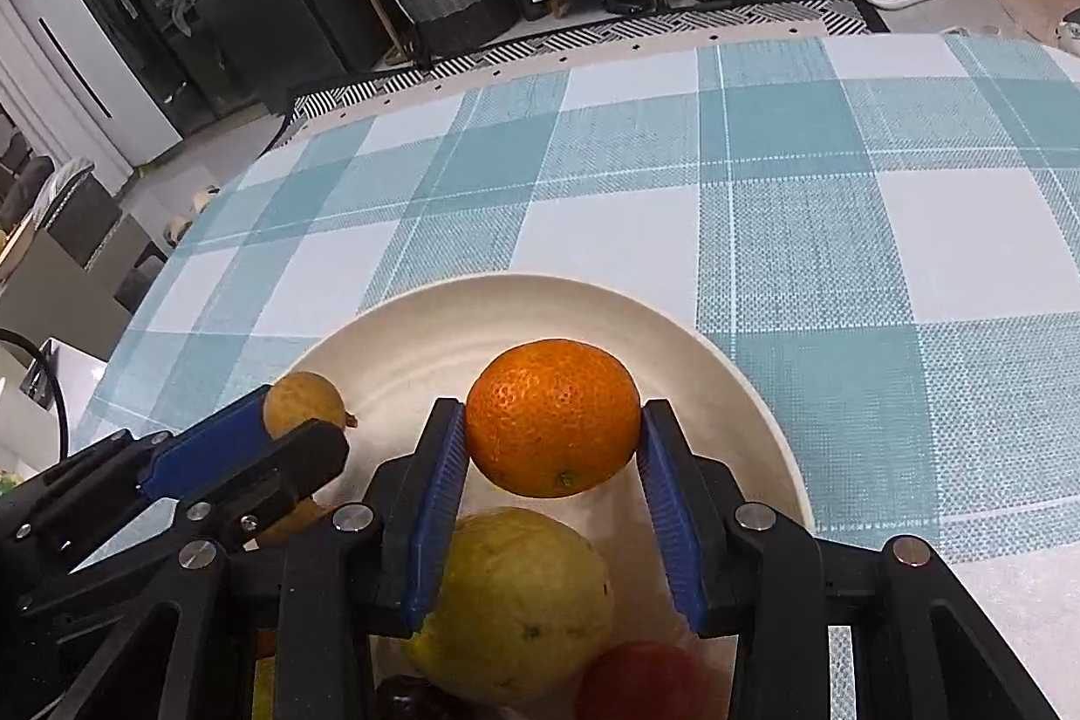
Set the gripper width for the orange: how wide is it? I'd say 3.9 centimetres.
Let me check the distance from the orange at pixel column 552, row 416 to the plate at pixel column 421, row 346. Roughly 9.6 centimetres.
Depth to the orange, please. About 10.7 centimetres.
